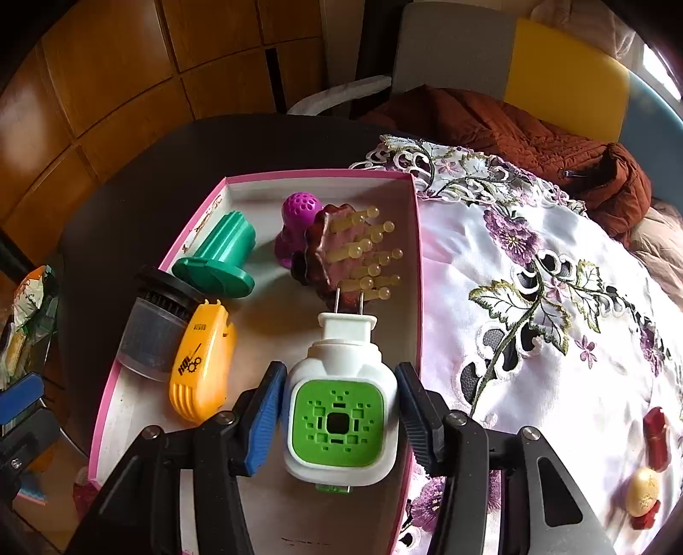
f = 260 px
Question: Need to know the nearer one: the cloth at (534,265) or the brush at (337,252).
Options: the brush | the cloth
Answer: the brush

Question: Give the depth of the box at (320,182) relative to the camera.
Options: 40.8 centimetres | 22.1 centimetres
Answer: 22.1 centimetres

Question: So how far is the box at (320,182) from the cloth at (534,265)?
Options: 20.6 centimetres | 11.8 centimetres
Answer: 20.6 centimetres

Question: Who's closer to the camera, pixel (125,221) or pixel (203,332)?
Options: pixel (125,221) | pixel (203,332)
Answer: pixel (203,332)

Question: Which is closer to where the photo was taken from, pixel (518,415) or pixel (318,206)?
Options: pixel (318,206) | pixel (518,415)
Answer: pixel (518,415)

